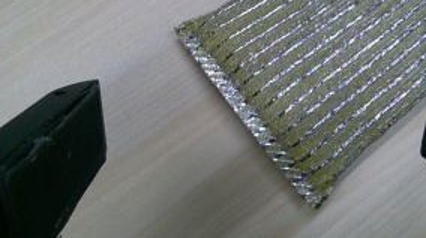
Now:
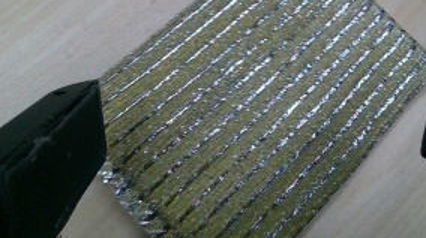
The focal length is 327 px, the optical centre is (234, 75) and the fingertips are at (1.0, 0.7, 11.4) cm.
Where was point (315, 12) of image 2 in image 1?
out of view
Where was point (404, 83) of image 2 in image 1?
out of view
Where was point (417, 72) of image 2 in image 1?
out of view
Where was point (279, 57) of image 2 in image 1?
[363, 5]
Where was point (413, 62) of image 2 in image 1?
out of view
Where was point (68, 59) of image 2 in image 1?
out of view
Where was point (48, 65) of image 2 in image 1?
out of view
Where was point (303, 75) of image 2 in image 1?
[380, 21]
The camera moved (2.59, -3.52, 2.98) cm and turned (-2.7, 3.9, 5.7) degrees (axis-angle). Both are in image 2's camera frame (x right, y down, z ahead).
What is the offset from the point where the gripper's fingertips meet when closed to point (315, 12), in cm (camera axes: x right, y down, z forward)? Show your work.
Same point in image 1: out of view, so can't triangulate
Estimated depth ≈ 14.7 cm
Right of the camera = (x − centre x) × depth ÷ focal length = (315 − 234) × 14.7 ÷ 327 = 3.6 cm
Down from the camera = (y − centre y) × depth ÷ focal length = (12 − 75) × 14.7 ÷ 327 = -2.8 cm
From the fingertips = (right, down, depth) − fingertips = (3.6, -2.8, 14.7) − (1.0, 0.7, 11.4) = (2.6, -3.5, 3.3) cm
Is that point where the fingertips would close? no
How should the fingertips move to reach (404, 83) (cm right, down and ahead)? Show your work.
Same point in image 1: out of view, so can't triangulate
Estimated depth ≈ 14.5 cm
Right of the camera = (x − centre x) × depth ÷ focal length = (404 − 234) × 14.5 ÷ 327 = 7.5 cm
Down from the camera = (y − centre y) × depth ÷ focal length = (83 − 75) × 14.5 ÷ 327 = 0.4 cm
From the fingertips = (right, down, depth) − fingertips = (7.5, 0.4, 14.5) − (1.0, 0.7, 11.4) = (6.5, -0.3, 3.1) cm
Is that point where the fingertips would close? no
